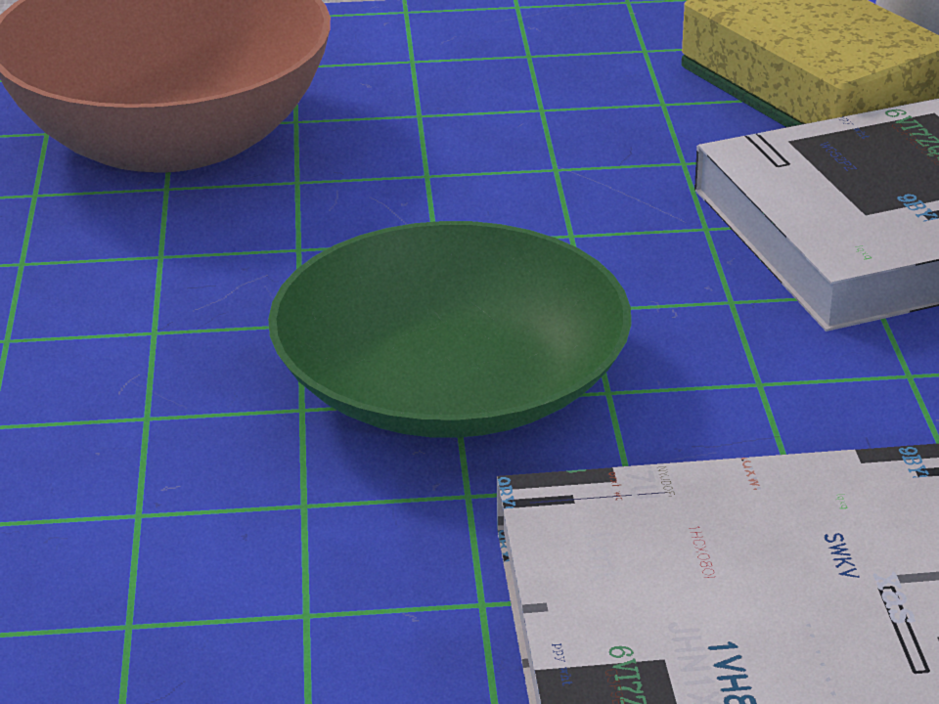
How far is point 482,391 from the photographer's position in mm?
752

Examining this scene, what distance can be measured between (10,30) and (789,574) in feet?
1.52

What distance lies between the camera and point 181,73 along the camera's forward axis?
37.74 inches

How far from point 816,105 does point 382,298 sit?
23.5 centimetres

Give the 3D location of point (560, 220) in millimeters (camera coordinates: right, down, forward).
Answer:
(39, -56, 861)

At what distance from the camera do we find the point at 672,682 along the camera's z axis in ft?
1.95

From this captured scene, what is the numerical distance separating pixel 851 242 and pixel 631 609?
0.24 metres

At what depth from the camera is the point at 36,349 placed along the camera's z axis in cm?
78.5

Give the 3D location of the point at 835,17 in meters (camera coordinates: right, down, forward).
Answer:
(0.169, -0.155, 0.942)

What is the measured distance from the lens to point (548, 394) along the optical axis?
0.75 metres

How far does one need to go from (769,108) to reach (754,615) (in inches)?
14.58

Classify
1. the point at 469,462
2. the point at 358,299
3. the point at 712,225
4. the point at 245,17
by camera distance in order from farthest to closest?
the point at 245,17, the point at 712,225, the point at 358,299, the point at 469,462

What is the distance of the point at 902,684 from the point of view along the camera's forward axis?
1.948 feet

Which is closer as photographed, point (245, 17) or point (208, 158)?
point (208, 158)

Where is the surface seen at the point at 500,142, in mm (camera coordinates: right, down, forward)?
(14, -95, 919)

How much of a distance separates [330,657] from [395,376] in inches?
5.86

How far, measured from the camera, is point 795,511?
2.167ft

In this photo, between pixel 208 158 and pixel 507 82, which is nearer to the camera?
pixel 208 158

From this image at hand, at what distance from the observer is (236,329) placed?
0.80 metres

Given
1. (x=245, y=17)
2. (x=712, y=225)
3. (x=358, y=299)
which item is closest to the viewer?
(x=358, y=299)

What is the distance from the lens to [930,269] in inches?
31.23

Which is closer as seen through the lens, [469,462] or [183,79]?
[469,462]

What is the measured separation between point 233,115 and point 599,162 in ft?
0.54
